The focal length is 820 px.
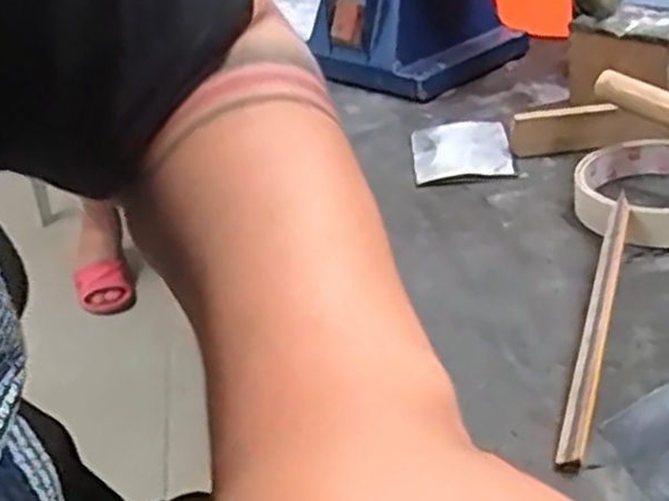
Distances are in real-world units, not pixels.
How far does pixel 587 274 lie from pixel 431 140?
168 mm

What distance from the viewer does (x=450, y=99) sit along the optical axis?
1.858 feet

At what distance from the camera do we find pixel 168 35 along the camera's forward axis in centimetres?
31.2

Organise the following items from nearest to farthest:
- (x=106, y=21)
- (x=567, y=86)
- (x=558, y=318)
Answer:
(x=106, y=21), (x=558, y=318), (x=567, y=86)

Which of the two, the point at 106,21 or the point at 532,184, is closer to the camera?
the point at 106,21

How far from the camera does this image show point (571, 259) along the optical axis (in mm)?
362

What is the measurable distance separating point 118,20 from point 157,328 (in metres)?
0.34

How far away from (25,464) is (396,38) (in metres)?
0.38

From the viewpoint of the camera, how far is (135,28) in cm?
30.0

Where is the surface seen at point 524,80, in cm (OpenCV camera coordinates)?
(13.5, -12.1, 56.8)

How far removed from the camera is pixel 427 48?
0.58m

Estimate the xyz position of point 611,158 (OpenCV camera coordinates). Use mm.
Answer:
(145, -49, 415)

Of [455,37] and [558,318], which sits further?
[455,37]

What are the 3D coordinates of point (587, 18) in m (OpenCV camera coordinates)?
(0.156, -0.144, 0.492)

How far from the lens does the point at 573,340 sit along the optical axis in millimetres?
314

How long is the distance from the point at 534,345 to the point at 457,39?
1.103ft

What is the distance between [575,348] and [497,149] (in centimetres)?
19.1

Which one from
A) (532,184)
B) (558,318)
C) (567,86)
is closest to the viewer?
(558,318)

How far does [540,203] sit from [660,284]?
3.63 inches

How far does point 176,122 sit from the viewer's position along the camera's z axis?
30.7cm

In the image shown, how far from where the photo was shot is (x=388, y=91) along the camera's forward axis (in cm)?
57.0

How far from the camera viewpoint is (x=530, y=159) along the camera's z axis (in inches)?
18.36

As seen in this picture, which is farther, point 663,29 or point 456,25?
point 456,25
